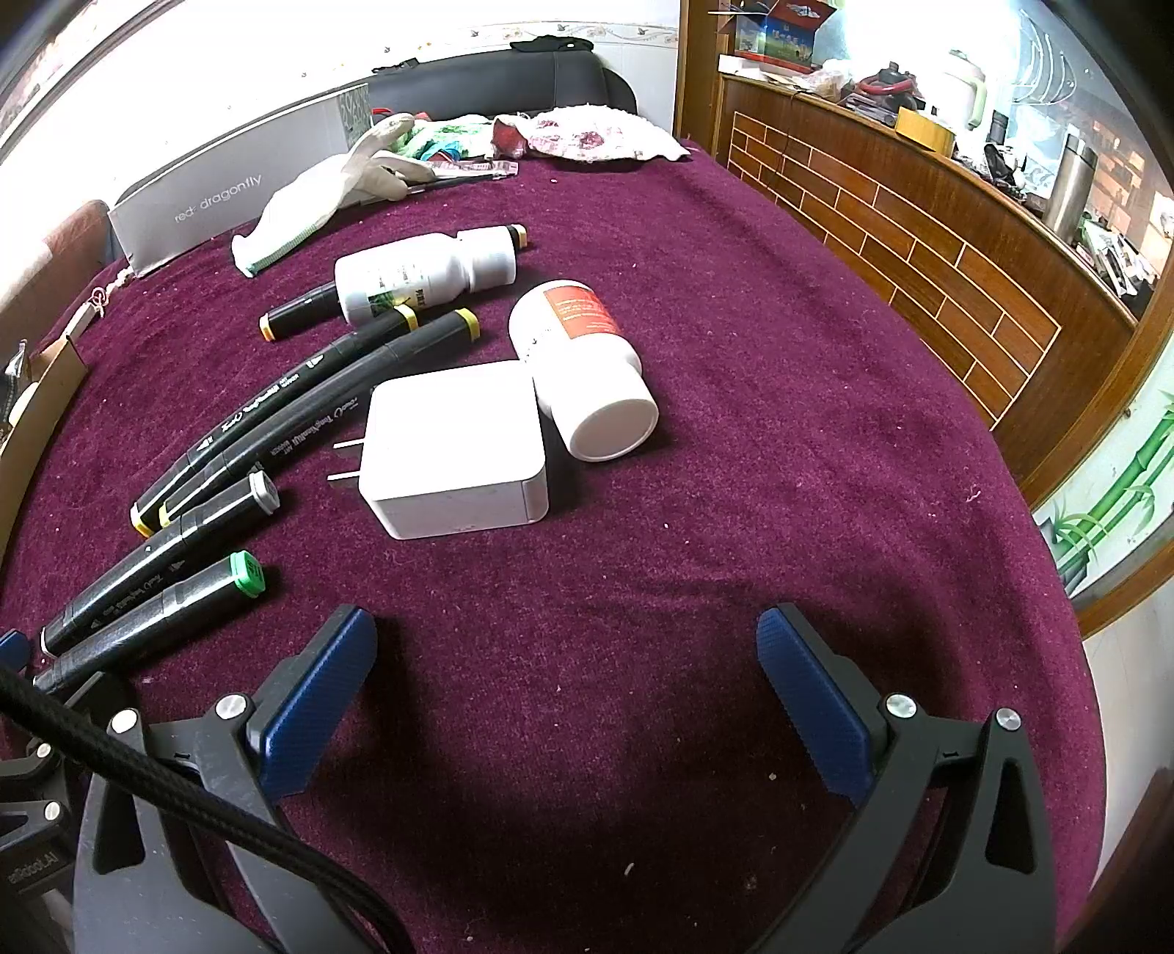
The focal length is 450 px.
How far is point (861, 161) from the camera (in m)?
0.516
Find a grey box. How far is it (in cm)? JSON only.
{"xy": [246, 177], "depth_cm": 26.3}
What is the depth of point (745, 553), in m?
0.120
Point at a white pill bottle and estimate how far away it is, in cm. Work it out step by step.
Pixel: (585, 369)
Opposite edges: (536, 392), (630, 345)
Apparent size = √((630 - 536)² + (392 - 345)²) = 105 px
Actual size ≈ 3.0 cm
Distance = focal length · actual size / apparent size = 450 · 3.0 / 105 = 12.9 cm
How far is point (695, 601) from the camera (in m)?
0.113
